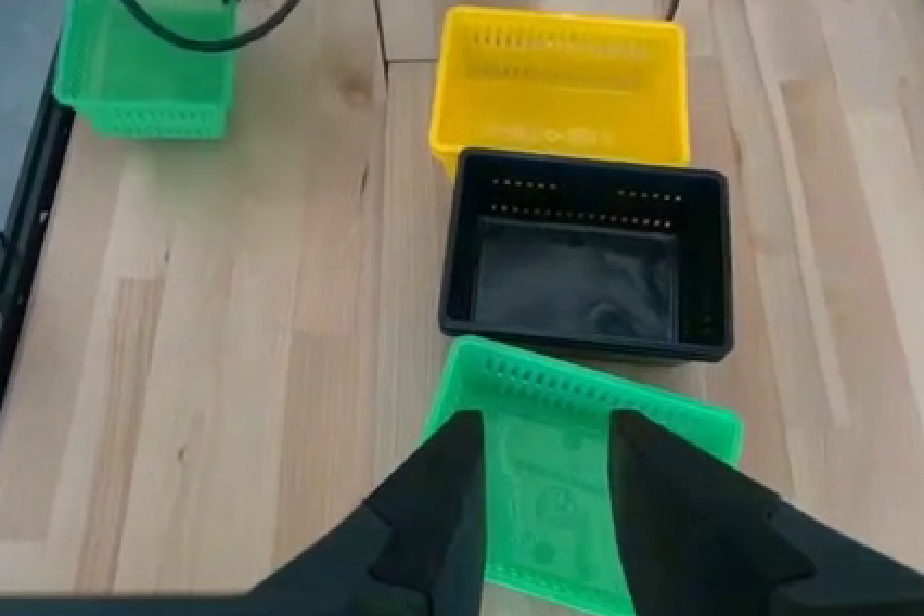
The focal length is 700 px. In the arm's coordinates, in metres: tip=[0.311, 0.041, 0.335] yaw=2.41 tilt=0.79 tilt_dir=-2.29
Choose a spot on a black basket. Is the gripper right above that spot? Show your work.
Black basket: pixel (588, 241)
Spot straight below the gripper: (494, 586)
Error right in the image ≈ 0.060 m
Error up in the image ≈ 0.206 m
Image right, in the arm's axes = (cos(yaw), sin(yaw)) = (cos(2.41), sin(2.41)) = (-0.744, 0.668)
Image up, in the arm's axes = (-sin(yaw), cos(yaw)) = (-0.668, -0.744)
Move = error right × image right + error up × image up = 0.060 × (-0.744, 0.668) + 0.206 × (-0.668, -0.744) = (-0.182, -0.113) m
Goal = tip + move = (0.311, 0.041) + (-0.182, -0.113) = (0.129, -0.072) m
Length of the move = √((-0.182)² + (-0.113)²) = 0.214 m
Lined up (within 0.02 m)? 0.214 ≥ 0.02, so no
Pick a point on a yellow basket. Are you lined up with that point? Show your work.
Yellow basket: pixel (558, 85)
Spot straight below the gripper: (494, 586)
Error right in the image ≈ 0.044 m
Error up in the image ≈ 0.325 m
Image right, in the arm's axes = (cos(yaw), sin(yaw)) = (cos(2.41), sin(2.41)) = (-0.744, 0.668)
Image up, in the arm's axes = (-sin(yaw), cos(yaw)) = (-0.668, -0.744)
Move = error right × image right + error up × image up = 0.044 × (-0.744, 0.668) + 0.325 × (-0.668, -0.744) = (-0.250, -0.212) m
Goal = tip + move = (0.311, 0.041) + (-0.250, -0.212) = (0.061, -0.171) m
Length of the move = √((-0.250)² + (-0.212)²) = 0.328 m
Lined up (within 0.02 m)? 0.328 ≥ 0.02, so no
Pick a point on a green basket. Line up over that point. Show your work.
Green basket: pixel (545, 400)
Spot straight below the gripper: (494, 586)
Error right in the image ≈ 0.028 m
Error up in the image ≈ 0.099 m
Image right, in the arm's axes = (cos(yaw), sin(yaw)) = (cos(2.41), sin(2.41)) = (-0.744, 0.668)
Image up, in the arm's axes = (-sin(yaw), cos(yaw)) = (-0.668, -0.744)
Move = error right × image right + error up × image up = 0.028 × (-0.744, 0.668) + 0.099 × (-0.668, -0.744) = (-0.087, -0.055) m
Goal = tip + move = (0.311, 0.041) + (-0.087, -0.055) = (0.224, -0.014) m
Length of the move = √((-0.087)² + (-0.055)²) = 0.103 m
Lined up already (within 0.02 m)? 0.103 ≥ 0.02, so no
